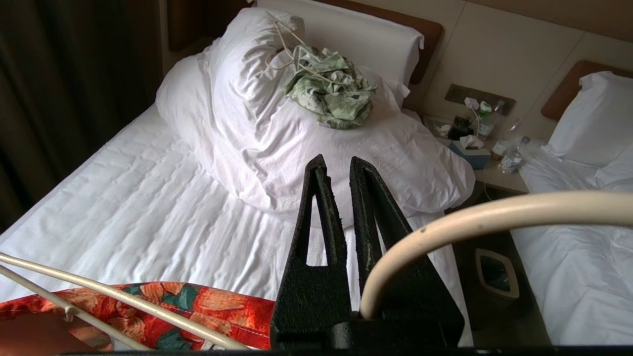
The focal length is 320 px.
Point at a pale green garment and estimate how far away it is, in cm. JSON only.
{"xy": [339, 100], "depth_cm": 87.0}
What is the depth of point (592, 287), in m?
1.016
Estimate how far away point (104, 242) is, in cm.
78.3
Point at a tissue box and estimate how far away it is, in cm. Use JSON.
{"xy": [477, 156], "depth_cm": 146.4}
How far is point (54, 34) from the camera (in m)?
1.447
